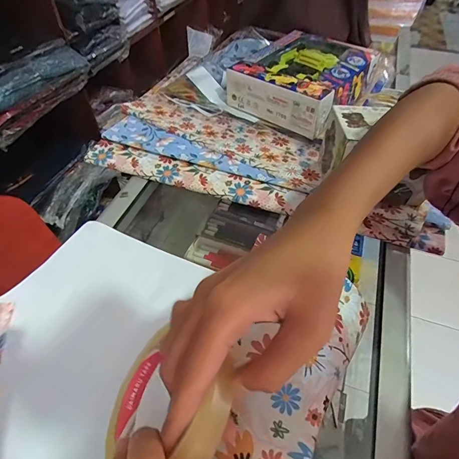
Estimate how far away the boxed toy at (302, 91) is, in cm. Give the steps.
Edge pixels: (244, 59), (355, 103)
Real size ≈ 19.9 cm
Size in the image = √((355 - 244)² + (103 - 59)²) = 119 px
Focal length ≈ 330 px
Depth = focal length · real size / size in the image = 330 · 19.9 / 119 = 55.2 cm
